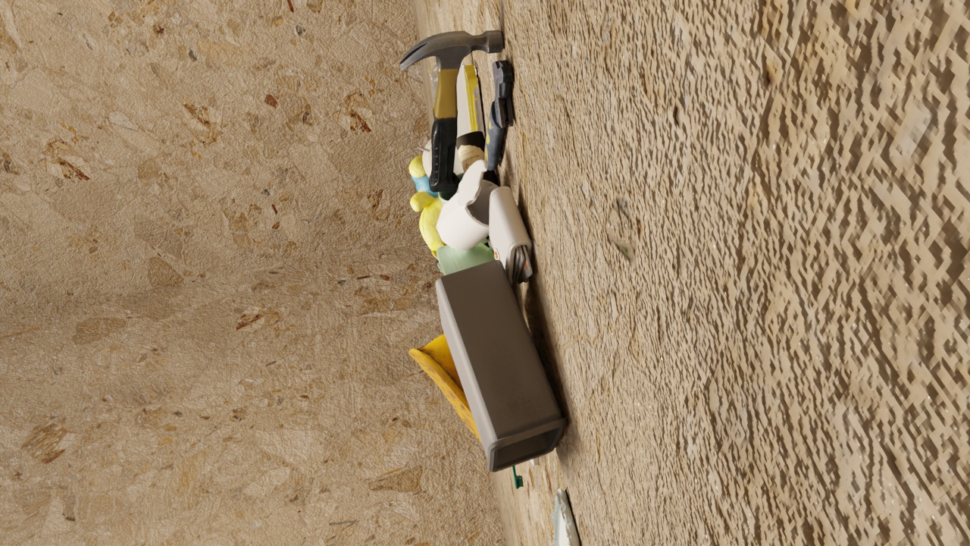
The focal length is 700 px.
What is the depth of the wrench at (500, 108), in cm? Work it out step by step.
Edge pixels: (505, 59), (494, 171)
True size across the line of sight ≈ 14.4 cm
Size in the image = sqrt((505 - 494)^2 + (171 - 59)^2) = 113 px
Depth = focal length * true size / size in the image = 700 * 14.4 / 113 = 89.2 cm
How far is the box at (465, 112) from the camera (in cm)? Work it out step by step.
Edge pixels: (476, 66), (428, 174)
True size across the line of sight ≈ 19.7 cm
Size in the image = sqrt((476 - 428)^2 + (174 - 66)^2) = 118 px
Depth = focal length * true size / size in the image = 700 * 19.7 / 118 = 116.9 cm
